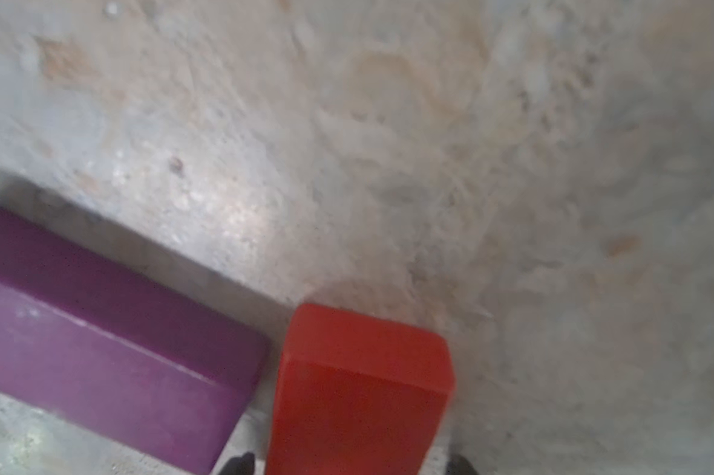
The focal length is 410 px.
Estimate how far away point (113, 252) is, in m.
0.082
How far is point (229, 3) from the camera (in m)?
0.060
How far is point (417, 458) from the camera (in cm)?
7.4
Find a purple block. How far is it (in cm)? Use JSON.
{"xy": [42, 319], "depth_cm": 7.1}
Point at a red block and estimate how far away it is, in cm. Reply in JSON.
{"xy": [364, 375], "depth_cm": 6.8}
